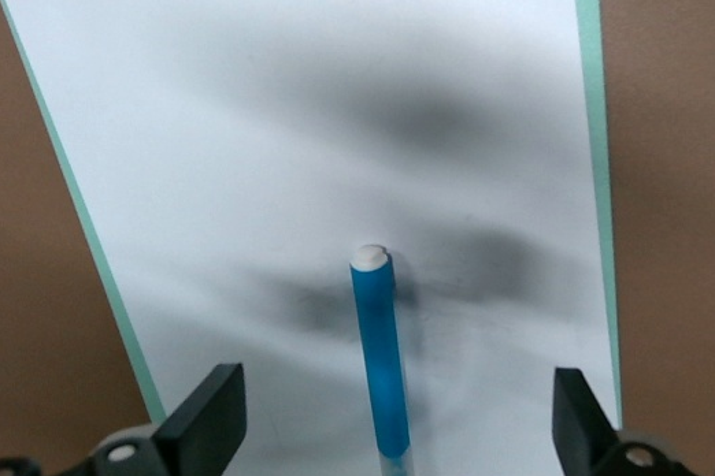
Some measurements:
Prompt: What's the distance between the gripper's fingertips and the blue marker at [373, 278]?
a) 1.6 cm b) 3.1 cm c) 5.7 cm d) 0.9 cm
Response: c

